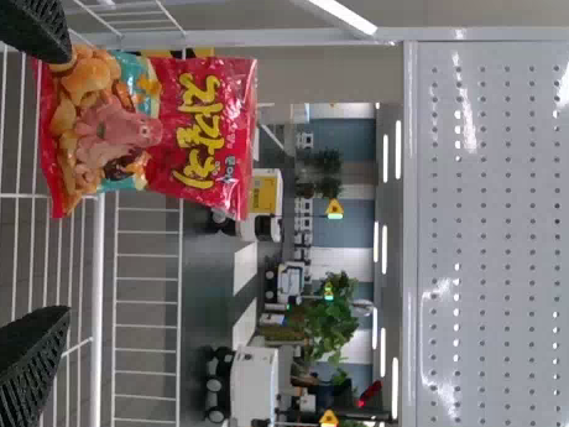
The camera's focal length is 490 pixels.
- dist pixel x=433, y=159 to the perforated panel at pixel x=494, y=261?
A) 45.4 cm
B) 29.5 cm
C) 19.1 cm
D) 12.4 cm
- D
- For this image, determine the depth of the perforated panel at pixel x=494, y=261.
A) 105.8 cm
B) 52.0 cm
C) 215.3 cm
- B
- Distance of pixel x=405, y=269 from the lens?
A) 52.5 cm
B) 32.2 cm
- A
